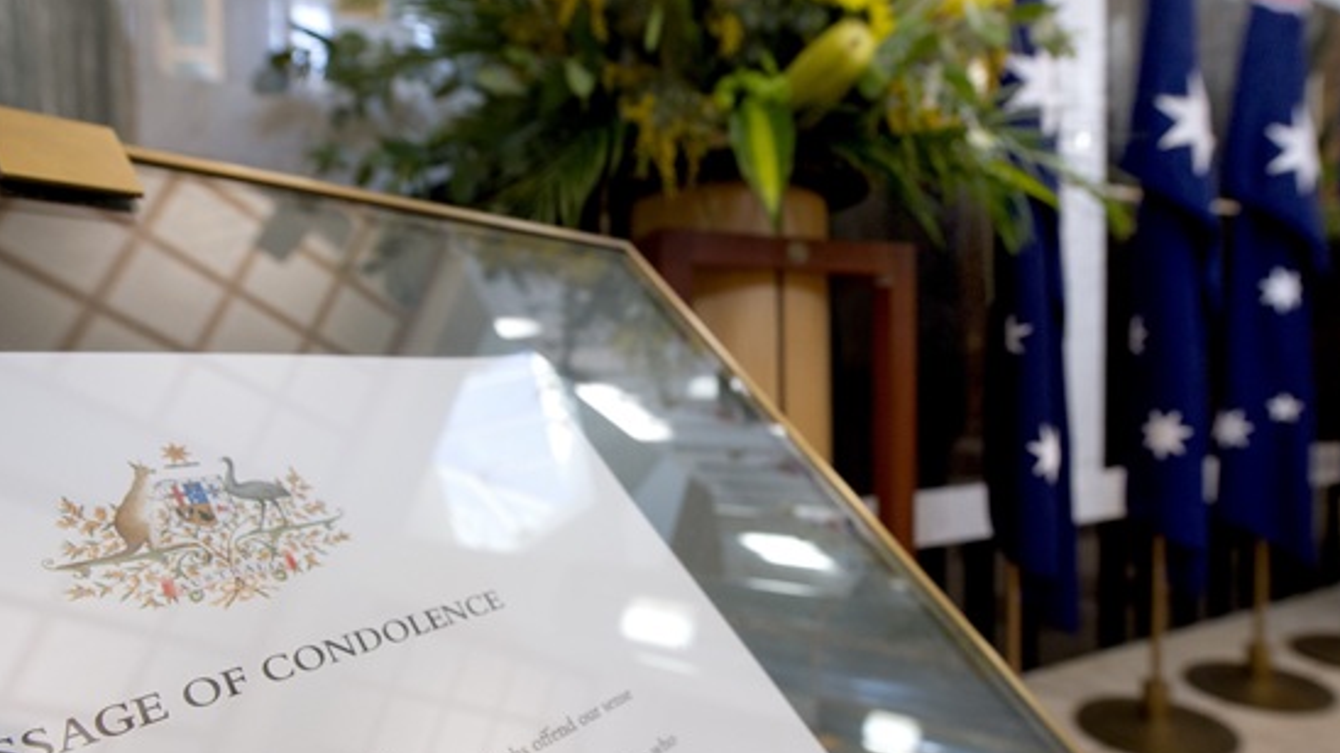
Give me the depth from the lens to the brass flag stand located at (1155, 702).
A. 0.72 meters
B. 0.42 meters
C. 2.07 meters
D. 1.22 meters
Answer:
C.
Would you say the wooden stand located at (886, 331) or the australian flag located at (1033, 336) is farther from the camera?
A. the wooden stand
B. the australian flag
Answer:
B.
